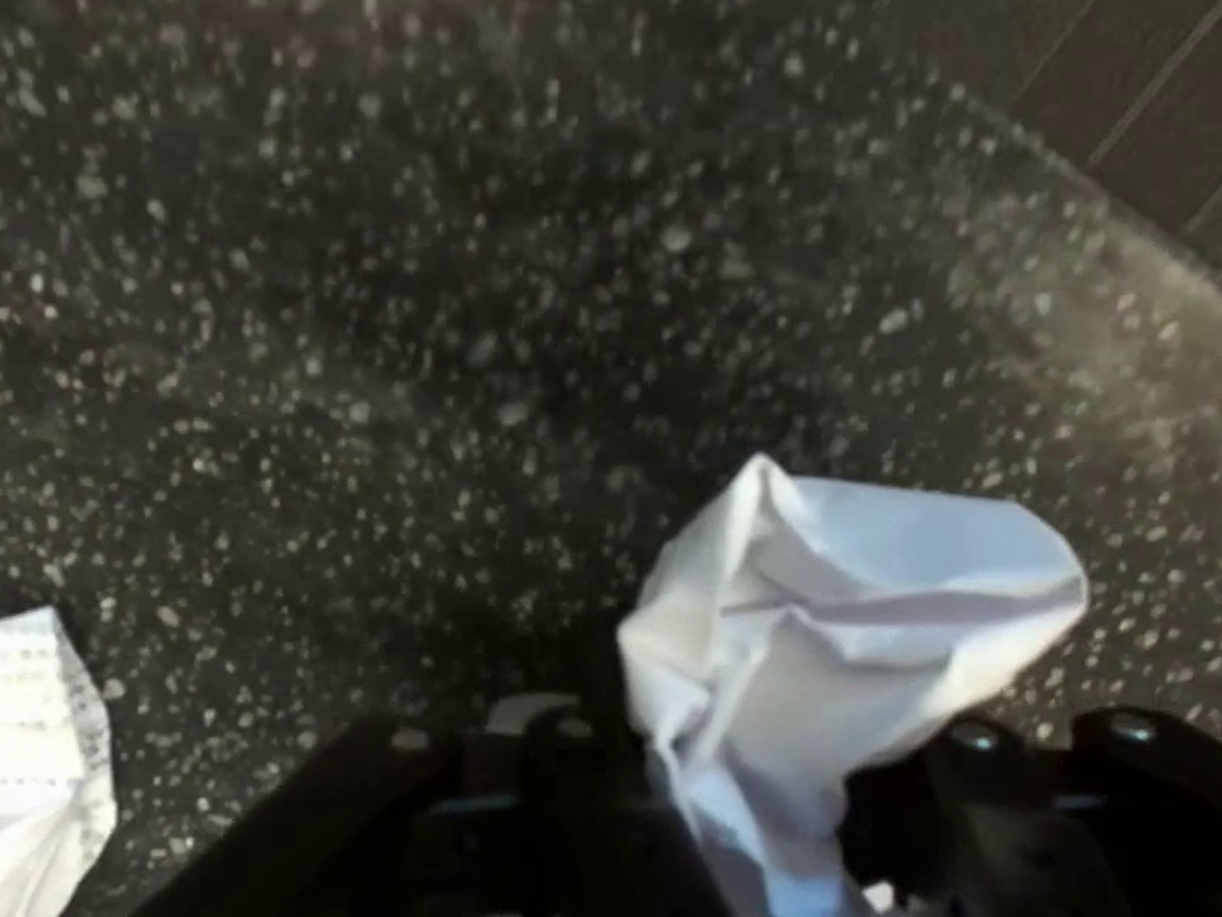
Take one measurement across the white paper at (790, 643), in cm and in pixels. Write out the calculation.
True size: about 3.9 cm
Edges: (662, 550), (924, 740)
Apparent size = sqrt((924 - 662)^2 + (740 - 550)^2) = 324 px
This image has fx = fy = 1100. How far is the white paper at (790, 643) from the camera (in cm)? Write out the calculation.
Depth = focal length * true size / apparent size = 1100 * 3.9 / 324 = 13.2 cm
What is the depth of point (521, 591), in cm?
16.8
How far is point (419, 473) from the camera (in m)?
0.160
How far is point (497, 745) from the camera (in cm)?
13.2
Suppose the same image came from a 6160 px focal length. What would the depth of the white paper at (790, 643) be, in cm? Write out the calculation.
Depth = focal length * true size / apparent size = 6160 * 3.9 / 324 = 74.1 cm
